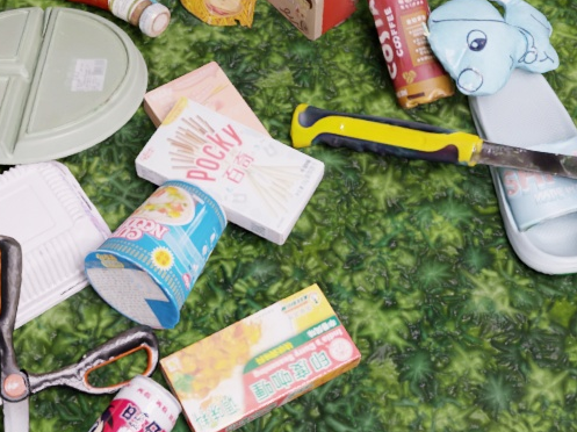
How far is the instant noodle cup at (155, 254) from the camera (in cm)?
94.3
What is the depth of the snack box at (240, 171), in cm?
98.7
